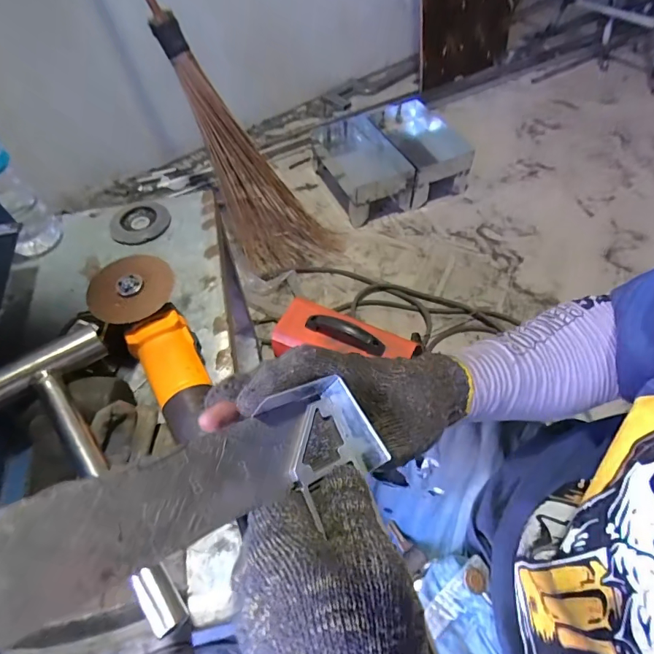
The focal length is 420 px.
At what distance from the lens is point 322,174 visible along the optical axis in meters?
1.577

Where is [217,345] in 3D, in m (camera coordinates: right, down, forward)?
(-0.139, 0.024, 0.536)

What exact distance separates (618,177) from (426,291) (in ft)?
2.985

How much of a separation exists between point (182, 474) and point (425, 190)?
1389 mm

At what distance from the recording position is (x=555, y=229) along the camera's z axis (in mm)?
1389

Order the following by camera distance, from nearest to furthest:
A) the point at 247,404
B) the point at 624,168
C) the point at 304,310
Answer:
the point at 247,404 < the point at 304,310 < the point at 624,168

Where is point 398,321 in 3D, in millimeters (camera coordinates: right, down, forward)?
(205, -16, 1206)

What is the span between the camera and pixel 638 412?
0.918 ft

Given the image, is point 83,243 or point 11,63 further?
point 11,63

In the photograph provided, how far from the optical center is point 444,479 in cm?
44.2

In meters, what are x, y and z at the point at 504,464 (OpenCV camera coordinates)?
(0.175, 0.136, 0.417)

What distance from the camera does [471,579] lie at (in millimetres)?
355

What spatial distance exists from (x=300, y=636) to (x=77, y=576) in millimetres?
91

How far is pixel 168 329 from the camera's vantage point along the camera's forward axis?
0.474m

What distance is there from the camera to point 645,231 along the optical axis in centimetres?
137.8

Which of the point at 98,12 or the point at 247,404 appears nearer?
the point at 247,404

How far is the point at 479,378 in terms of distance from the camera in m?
0.321

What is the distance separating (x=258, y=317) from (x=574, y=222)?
1.101 meters

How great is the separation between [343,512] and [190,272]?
1.546 feet

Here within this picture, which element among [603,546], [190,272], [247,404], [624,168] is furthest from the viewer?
[624,168]

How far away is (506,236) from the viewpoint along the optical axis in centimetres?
138.8

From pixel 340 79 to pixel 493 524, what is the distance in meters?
2.559

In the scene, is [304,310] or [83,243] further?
[304,310]
